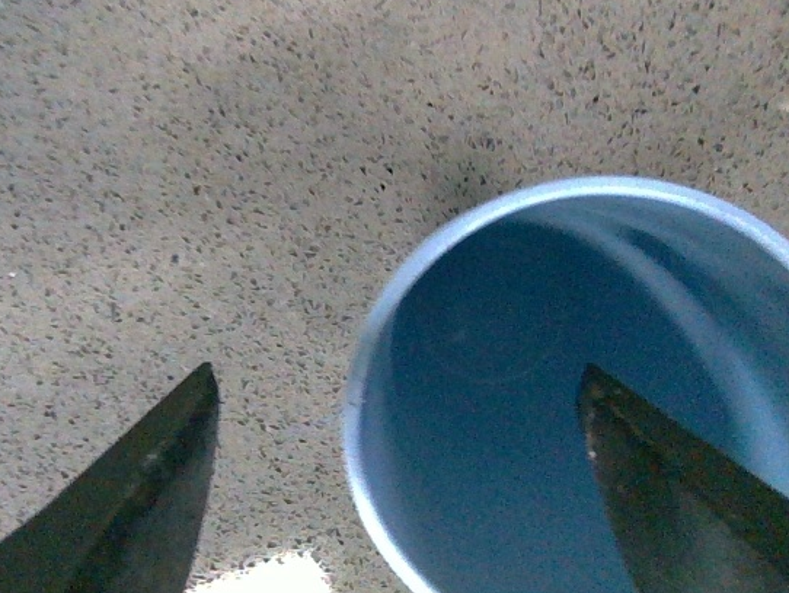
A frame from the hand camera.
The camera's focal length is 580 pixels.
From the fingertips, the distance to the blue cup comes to 8.4 cm.
